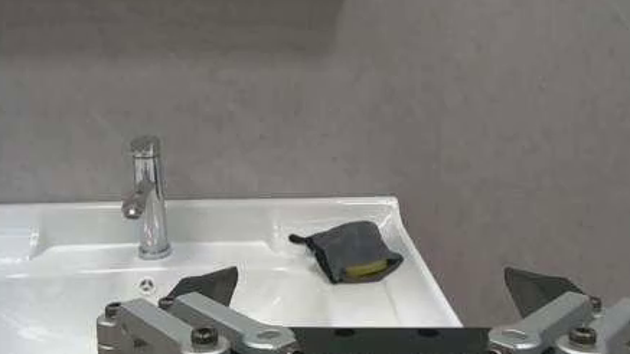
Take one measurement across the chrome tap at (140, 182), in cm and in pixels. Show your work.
True span: about 19.2 cm
Edge pixels: (136, 138), (149, 258)
Span in pixels = sqrt((149 - 136)^2 + (258 - 138)^2) = 121 px
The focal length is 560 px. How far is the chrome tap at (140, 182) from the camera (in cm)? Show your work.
Depth = focal length * true span / span in pixels = 560 * 19.2 / 121 = 88.9 cm
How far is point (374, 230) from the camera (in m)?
0.854
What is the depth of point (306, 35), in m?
0.905
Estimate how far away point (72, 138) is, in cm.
90.2
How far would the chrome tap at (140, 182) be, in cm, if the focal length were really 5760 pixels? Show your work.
Depth = focal length * true span / span in pixels = 5760 * 19.2 / 121 = 914.0 cm
